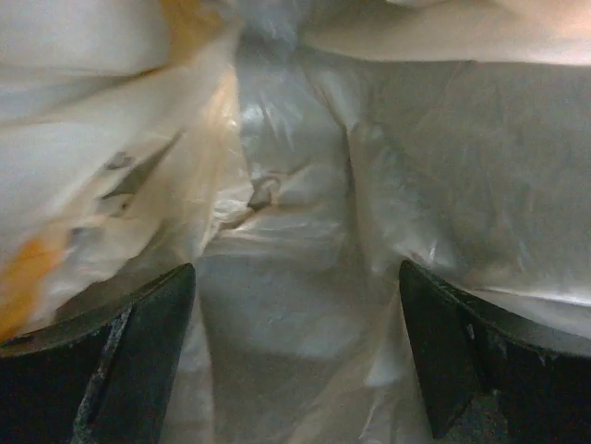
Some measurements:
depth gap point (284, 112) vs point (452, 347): 0.060m.
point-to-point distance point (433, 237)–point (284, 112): 0.082m.
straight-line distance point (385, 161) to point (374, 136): 0.012m.
